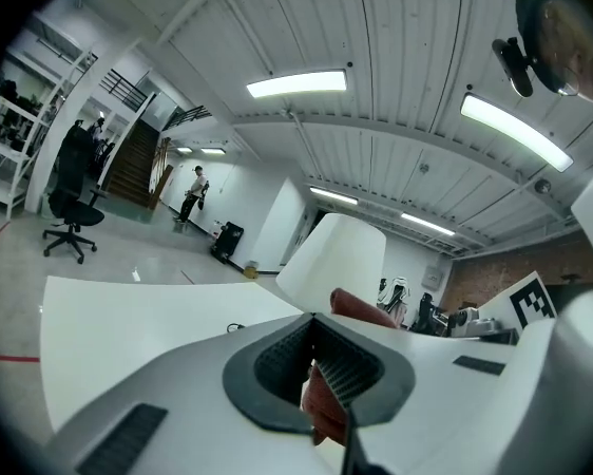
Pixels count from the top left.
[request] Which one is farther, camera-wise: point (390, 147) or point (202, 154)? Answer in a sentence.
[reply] Point (202, 154) is further away.
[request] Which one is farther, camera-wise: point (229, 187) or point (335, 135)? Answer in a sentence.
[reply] Point (229, 187) is further away.
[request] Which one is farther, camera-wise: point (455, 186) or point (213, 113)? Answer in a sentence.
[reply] Point (213, 113) is further away.
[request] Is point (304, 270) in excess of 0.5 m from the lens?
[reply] No.
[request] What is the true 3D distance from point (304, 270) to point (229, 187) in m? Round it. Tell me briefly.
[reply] Somewhere around 4.4 m.
